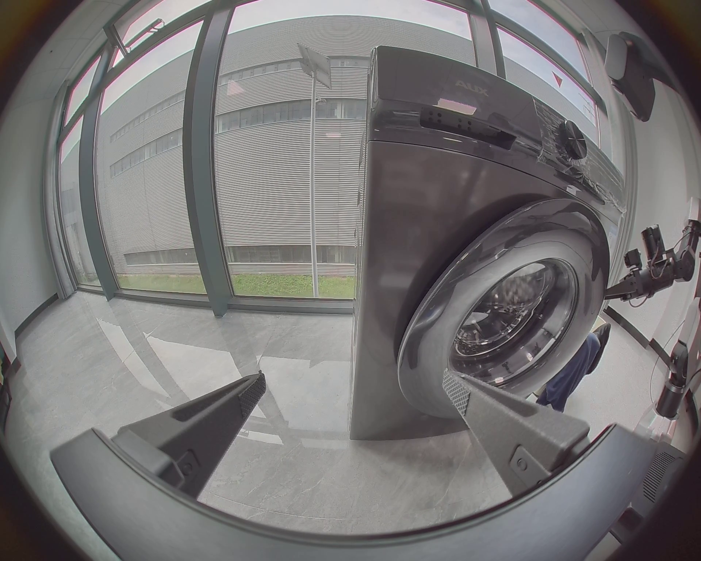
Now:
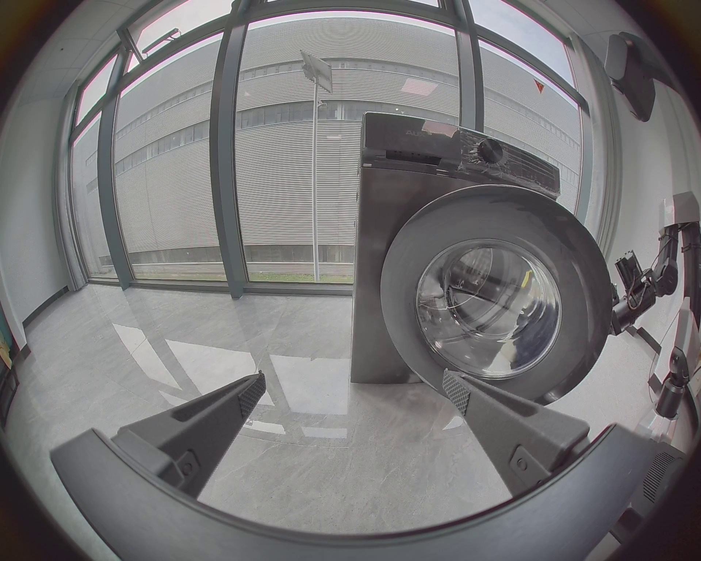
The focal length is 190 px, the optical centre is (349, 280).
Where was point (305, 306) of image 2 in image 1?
[297, 329]
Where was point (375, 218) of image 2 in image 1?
[395, 243]
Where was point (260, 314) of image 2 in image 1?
[244, 338]
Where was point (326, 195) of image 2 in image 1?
[321, 196]
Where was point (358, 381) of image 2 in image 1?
[359, 437]
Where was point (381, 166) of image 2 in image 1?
[409, 141]
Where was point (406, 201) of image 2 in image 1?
[453, 211]
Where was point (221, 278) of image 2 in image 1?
[204, 291]
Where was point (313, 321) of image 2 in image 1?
[305, 350]
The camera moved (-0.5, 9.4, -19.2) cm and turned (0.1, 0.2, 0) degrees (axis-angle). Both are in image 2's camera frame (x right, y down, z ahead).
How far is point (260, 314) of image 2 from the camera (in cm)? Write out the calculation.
Match in image 1: (244, 338)
Lens distortion: too large to triangulate
Estimated depth ≈ 105.9 cm
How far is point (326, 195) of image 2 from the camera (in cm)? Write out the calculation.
Match in image 1: (321, 196)
Lens distortion: small
With the camera's turn undone = (321, 196) rotated by (-0.1, -0.2, 0) degrees = (320, 196)
Shift in x = 320 - 326 = -6 px, too small to triangulate
Estimated depth ≈ 107.5 cm
